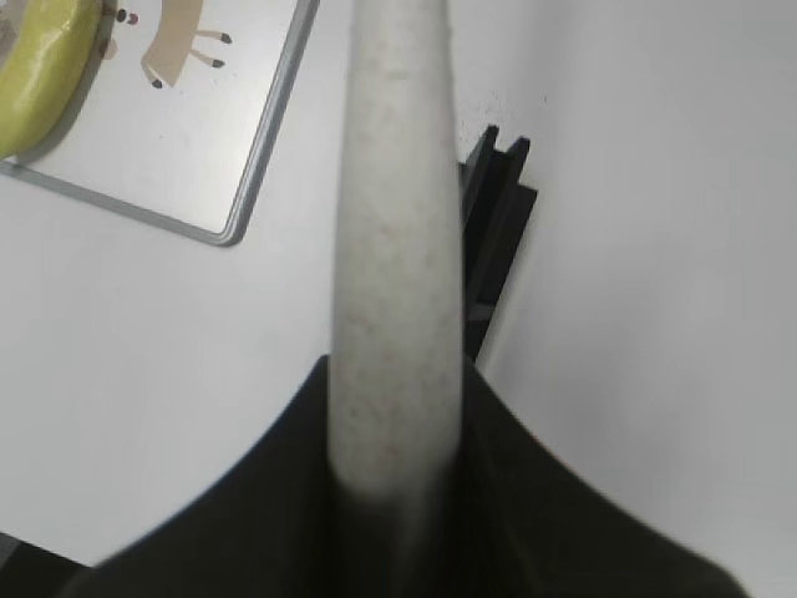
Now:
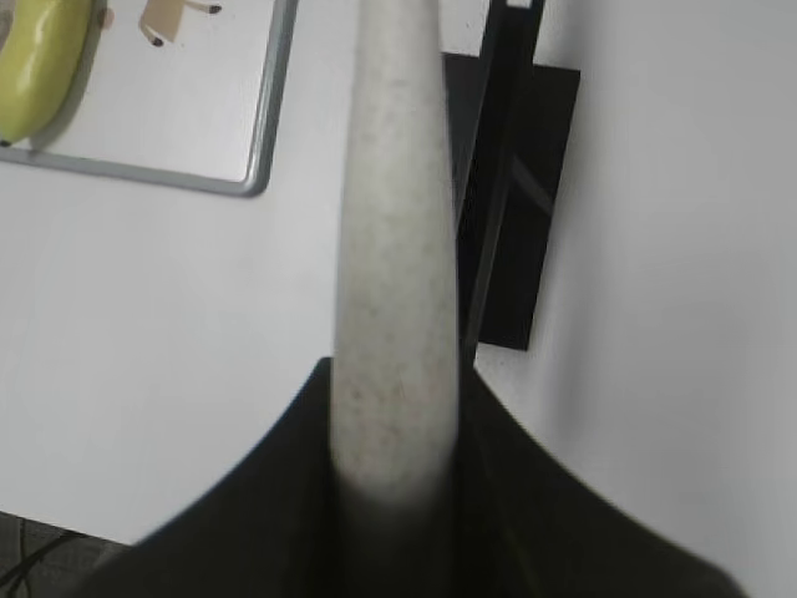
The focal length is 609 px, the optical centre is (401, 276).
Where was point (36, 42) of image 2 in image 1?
[38, 67]
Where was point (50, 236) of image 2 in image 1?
[22, 247]
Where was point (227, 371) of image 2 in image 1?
[179, 401]
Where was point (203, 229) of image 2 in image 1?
[176, 267]
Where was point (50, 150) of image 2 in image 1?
[34, 167]
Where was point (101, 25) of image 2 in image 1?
[102, 54]
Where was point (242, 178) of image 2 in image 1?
[221, 229]
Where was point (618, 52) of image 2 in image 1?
[574, 181]
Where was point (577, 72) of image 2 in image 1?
[535, 192]
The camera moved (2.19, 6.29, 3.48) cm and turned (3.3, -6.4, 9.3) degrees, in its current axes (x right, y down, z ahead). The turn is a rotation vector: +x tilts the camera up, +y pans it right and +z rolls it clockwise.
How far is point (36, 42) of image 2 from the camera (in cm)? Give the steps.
Same point in image 1: (38, 67)
Lens distortion: small
With the camera's turn undone = (38, 67) rotated by (-3.3, 6.4, -9.3) degrees = (105, 168)
Shift in y = 168 - 42 = 126 px
Pixels from centre = 168 - 276 = -108 px
Depth = (focal length · move down - pixels from centre · move ahead) / shift = (609 · 6.29 - (-108) · 3.48) / 126 = (3830.61 - (-375.84)) / 126 = 4206.45 / 126 = 33.4 cm
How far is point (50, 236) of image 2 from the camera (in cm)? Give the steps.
Same point in image 1: (22, 247)
Lens distortion: small
With the camera's turn undone = (22, 247) rotated by (-3.3, 6.4, -9.3) degrees = (113, 335)
Shift in y = 335 - 236 = 99 px
Pixels from centre = 335 - 276 = 59 px
Depth = (focal length · move down - pixels from centre · move ahead) / shift = (609 · 6.29 - 59 · 3.48) / 99 = (3830.61 - 205.32) / 99 = 3625.29 / 99 = 36.6 cm
